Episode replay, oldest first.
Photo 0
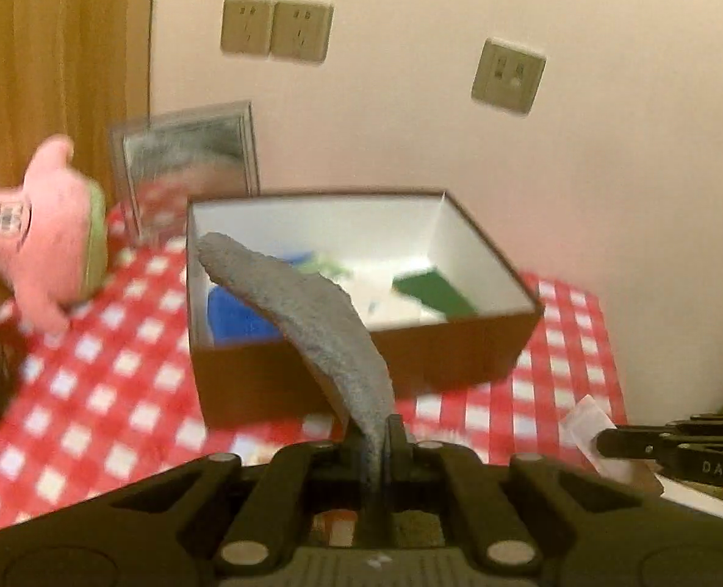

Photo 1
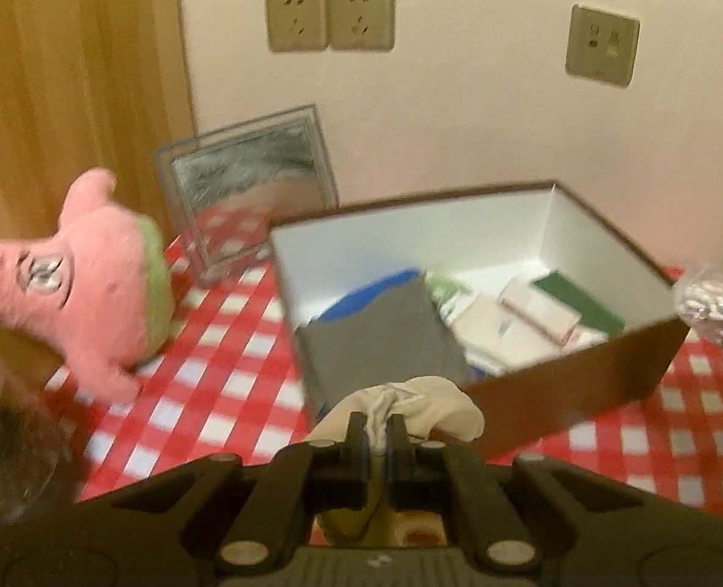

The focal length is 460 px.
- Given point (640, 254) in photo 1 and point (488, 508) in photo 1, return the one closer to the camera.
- Point (488, 508) in photo 1.
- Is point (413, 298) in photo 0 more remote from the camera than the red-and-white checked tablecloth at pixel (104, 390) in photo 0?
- Yes.
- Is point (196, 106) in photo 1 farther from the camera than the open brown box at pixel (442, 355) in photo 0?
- Yes.
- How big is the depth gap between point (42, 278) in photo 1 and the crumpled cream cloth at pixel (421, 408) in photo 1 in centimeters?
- Approximately 19.8 cm.
